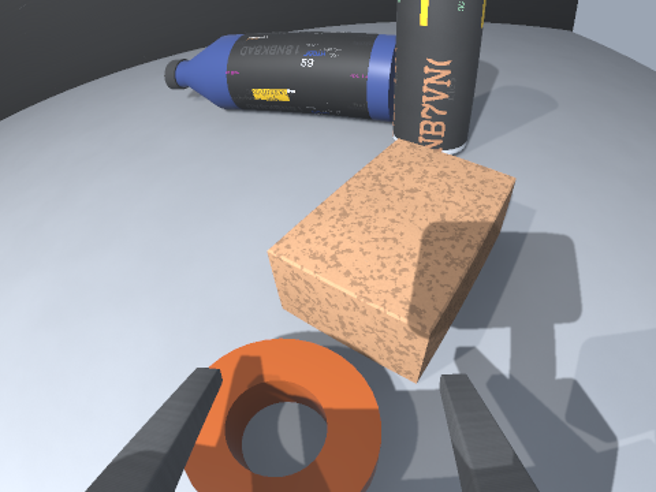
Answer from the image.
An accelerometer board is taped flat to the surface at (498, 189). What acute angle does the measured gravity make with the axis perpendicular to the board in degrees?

0°

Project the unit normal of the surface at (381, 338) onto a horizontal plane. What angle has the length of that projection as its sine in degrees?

90°

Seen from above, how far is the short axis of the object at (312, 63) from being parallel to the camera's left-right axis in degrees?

67°

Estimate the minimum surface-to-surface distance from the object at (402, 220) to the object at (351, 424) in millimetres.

13 mm

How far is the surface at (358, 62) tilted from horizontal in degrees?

54°

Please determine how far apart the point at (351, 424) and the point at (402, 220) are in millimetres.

76 mm

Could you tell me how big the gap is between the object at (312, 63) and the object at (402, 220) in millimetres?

69 mm

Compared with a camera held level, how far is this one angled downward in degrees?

44°

